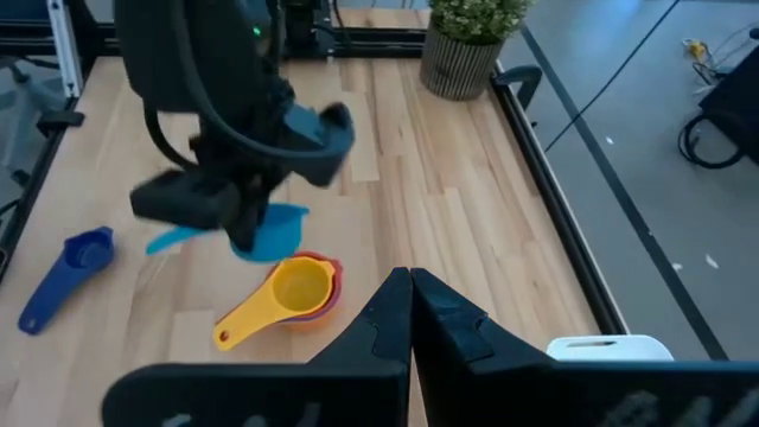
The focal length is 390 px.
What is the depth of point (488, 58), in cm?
64.5
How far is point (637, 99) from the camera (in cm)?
232.5
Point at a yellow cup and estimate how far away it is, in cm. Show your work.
Pixel: (293, 292)
Endpoints: (219, 321), (333, 270)
Size in the image = sqrt((333 - 219)**2 + (321 - 270)**2) = 125 px
True size ~ 12.9 cm
Depth = focal length * true size / size in the image = 390 * 12.9 / 125 = 40.2 cm
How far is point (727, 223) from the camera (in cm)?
181.2
